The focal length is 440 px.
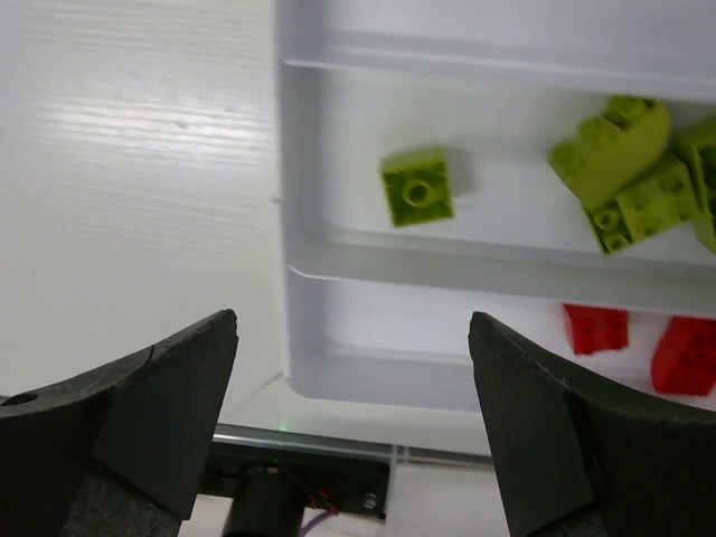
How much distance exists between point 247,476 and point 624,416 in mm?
362

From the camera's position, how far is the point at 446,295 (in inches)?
10.84

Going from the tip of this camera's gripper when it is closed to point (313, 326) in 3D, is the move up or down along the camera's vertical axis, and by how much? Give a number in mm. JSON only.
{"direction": "down", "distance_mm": 21}

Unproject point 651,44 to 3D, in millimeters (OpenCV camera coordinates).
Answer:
(125, -98, 192)

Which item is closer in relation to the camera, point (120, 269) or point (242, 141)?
point (242, 141)

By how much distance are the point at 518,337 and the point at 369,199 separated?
14.2cm

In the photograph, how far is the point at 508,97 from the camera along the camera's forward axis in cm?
20.8

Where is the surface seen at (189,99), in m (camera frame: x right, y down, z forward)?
(-0.091, -0.086, 0.224)

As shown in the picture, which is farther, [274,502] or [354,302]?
[274,502]

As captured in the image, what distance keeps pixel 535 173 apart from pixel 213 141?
6.75 inches

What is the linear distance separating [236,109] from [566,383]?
0.668ft

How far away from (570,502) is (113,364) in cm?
9.4

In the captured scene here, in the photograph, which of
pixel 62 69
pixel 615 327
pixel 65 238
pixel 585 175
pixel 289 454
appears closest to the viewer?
pixel 585 175

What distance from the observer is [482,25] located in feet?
0.632

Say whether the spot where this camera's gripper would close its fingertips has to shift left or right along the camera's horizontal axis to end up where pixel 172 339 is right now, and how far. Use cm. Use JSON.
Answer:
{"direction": "left", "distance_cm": 4.5}

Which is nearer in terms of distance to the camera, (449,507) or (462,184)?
(462,184)

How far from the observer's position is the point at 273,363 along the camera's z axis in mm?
324

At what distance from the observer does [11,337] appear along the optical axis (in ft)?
1.088

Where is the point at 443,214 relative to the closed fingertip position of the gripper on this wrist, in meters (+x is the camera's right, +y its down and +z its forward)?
(0.044, -0.045, 0.072)

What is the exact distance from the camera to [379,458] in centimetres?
37.1

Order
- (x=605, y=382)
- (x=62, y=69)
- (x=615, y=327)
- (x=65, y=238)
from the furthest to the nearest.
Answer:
(x=65, y=238), (x=615, y=327), (x=62, y=69), (x=605, y=382)

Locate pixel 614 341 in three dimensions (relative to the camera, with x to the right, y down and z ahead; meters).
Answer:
(0.145, 0.044, 0.256)

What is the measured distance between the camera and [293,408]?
0.350 m

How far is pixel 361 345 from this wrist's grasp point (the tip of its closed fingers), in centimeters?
15.8

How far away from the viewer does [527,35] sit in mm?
193

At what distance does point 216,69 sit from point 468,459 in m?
0.338

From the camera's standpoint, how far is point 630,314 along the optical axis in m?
0.270
